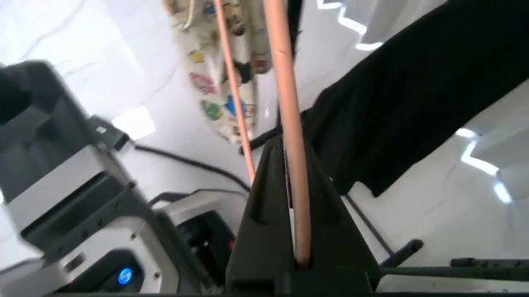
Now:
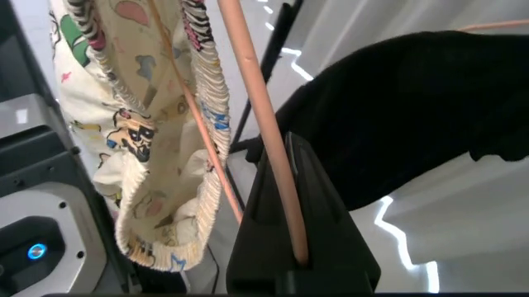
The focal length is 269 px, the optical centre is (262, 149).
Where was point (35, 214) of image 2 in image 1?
[115, 248]
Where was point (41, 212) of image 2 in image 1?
[119, 245]
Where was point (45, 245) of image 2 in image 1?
[130, 270]
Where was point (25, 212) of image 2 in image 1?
[107, 248]
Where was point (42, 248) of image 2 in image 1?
[129, 272]
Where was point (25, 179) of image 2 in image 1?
[102, 218]
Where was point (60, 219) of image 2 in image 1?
[135, 248]
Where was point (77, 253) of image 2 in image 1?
[154, 274]
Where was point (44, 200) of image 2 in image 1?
[119, 235]
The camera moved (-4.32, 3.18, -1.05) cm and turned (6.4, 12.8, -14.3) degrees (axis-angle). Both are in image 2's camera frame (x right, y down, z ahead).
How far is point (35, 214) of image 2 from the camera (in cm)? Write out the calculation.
In image 1: (115, 248)
Lens distortion: small
Corrected for the turn = (115, 248) rotated by (-6.4, -12.8, 14.3) degrees = (-16, 248)
Disparity in x = -16 - 35 = -51 px
Pixels from centre = -16 - 262 = -278 px
Depth = (focal length · move right - pixels from centre · move ahead) / disparity = (269 · (-4.32) - (-278) · (-1.05)) / (-51) = (-1162.08 - 291.9) / (-51) = -1453.98 / (-51) = 28.5 cm
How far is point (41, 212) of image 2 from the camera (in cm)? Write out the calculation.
In image 1: (119, 245)
Lens distortion: small
Corrected for the turn = (119, 245) rotated by (-6.4, -12.8, 14.3) degrees = (-9, 245)
Disparity in x = -9 - 41 = -50 px
Pixels from centre = -9 - 262 = -271 px
Depth = (focal length · move right - pixels from centre · move ahead) / disparity = (269 · (-4.32) - (-271) · (-1.05)) / (-50) = (-1162.08 - 284.55) / (-50) = -1446.63 / (-50) = 28.9 cm
